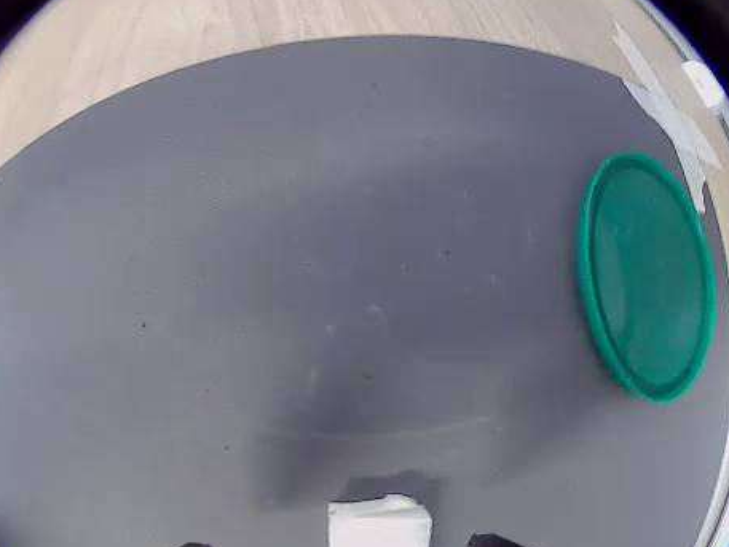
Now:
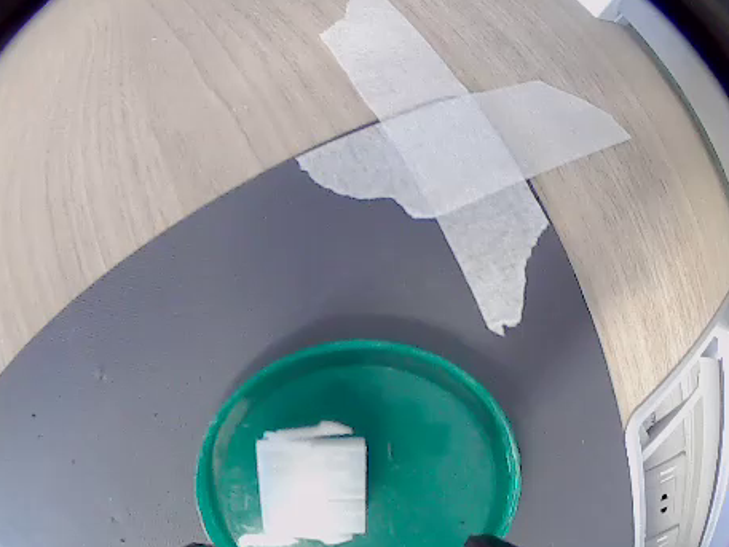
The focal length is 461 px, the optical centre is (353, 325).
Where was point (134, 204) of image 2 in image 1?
[538, 33]
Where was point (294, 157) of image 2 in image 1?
[621, 78]
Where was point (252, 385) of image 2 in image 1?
[626, 157]
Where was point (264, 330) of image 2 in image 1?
[620, 138]
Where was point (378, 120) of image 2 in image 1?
[648, 90]
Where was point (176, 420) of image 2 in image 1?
[569, 153]
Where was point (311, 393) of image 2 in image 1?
[645, 183]
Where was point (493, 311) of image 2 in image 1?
[696, 202]
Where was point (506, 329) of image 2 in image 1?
[700, 214]
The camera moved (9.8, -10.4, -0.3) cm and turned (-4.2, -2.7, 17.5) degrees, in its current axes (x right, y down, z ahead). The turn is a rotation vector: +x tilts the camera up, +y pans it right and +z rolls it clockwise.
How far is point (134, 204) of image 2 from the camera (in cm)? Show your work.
Match in image 1: (538, 33)
Lens distortion: too large to triangulate
Estimated depth ≈ 10.5 cm
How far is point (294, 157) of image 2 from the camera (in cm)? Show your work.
Match in image 1: (621, 78)
Lens distortion: too large to triangulate
Estimated depth ≈ 10.7 cm
